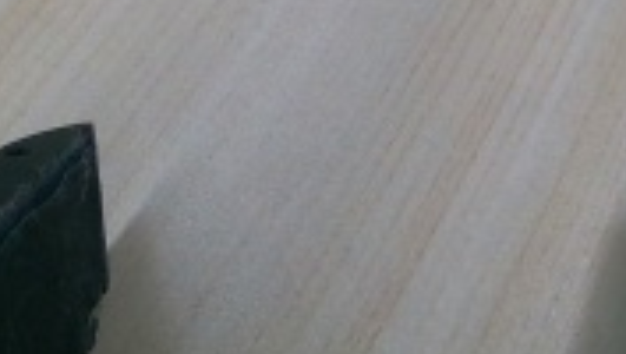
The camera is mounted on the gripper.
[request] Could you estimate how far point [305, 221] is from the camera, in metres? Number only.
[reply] 0.109
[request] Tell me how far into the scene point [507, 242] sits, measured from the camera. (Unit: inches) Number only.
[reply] 4.2
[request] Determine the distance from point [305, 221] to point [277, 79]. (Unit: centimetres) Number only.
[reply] 2.4
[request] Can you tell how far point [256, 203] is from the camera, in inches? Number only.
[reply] 4.4
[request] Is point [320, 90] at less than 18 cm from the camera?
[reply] Yes
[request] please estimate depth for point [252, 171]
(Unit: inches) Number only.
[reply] 4.4
